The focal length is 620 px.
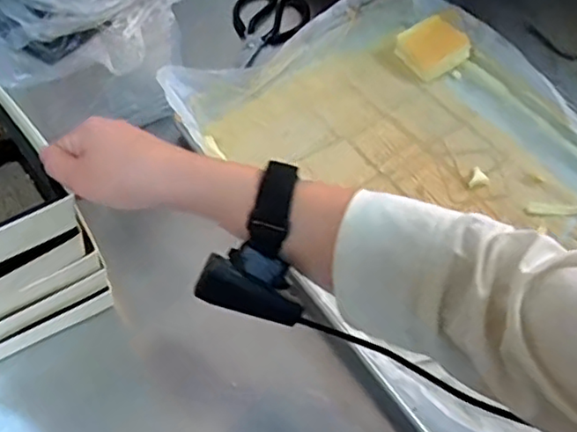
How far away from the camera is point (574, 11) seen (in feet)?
2.790

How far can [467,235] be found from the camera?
1.211 ft

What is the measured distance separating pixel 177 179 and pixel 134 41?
0.875ft

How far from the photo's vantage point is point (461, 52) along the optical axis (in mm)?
810

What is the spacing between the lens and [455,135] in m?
0.764

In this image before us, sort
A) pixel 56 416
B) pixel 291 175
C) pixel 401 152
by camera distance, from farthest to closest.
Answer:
pixel 401 152 → pixel 56 416 → pixel 291 175

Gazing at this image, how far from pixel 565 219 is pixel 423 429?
0.301m

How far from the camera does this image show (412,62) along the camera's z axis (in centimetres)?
81.4

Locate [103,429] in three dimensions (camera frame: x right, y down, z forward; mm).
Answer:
(-170, 197, 549)

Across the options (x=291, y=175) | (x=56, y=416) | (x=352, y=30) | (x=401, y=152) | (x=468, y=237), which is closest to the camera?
(x=468, y=237)

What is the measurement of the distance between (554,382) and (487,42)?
1.897ft

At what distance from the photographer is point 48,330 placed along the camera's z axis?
59.9 cm

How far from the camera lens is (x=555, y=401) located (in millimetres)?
315

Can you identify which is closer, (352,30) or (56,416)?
(56,416)

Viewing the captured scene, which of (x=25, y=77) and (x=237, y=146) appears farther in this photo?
(x=237, y=146)

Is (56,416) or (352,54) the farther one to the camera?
(352,54)

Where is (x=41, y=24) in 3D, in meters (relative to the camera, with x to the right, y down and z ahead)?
(-0.208, -0.161, 0.521)

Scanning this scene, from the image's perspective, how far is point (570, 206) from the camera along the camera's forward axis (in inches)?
27.67

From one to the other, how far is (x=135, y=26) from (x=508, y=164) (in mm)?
446

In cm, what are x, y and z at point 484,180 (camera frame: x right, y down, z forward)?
(21.9, -3.9, 71.6)

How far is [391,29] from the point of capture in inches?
33.71

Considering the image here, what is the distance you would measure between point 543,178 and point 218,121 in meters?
0.382
